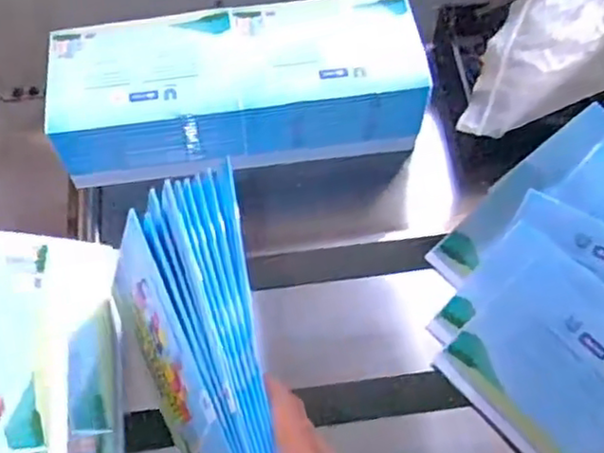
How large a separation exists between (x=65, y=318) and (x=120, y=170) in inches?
5.30

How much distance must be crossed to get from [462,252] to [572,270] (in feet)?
0.28

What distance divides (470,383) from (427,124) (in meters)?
0.32

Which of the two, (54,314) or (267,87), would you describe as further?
(267,87)

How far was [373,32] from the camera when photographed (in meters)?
0.58

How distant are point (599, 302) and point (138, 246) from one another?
34.8 centimetres

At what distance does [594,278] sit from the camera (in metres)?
0.53

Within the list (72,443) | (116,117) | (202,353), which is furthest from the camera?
(116,117)

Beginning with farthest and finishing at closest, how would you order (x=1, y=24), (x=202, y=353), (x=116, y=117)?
1. (x=1, y=24)
2. (x=116, y=117)
3. (x=202, y=353)

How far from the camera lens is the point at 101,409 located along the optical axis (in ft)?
1.63

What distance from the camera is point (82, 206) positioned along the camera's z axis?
0.61m

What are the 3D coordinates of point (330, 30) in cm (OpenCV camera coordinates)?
(2.5, -16.7, 58.3)

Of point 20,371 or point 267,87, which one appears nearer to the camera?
point 20,371

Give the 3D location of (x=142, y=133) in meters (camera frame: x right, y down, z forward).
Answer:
(-0.128, -0.075, 0.554)

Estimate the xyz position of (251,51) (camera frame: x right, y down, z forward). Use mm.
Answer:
(-42, -146, 570)

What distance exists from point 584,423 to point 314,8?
40.4 cm

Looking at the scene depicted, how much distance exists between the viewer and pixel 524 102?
541mm

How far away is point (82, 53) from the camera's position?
1.885 feet

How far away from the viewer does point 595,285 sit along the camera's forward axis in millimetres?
524

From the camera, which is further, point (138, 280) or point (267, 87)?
point (267, 87)

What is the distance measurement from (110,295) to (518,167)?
0.35 m

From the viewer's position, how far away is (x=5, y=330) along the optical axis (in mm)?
483

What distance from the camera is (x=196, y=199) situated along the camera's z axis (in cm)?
47.6
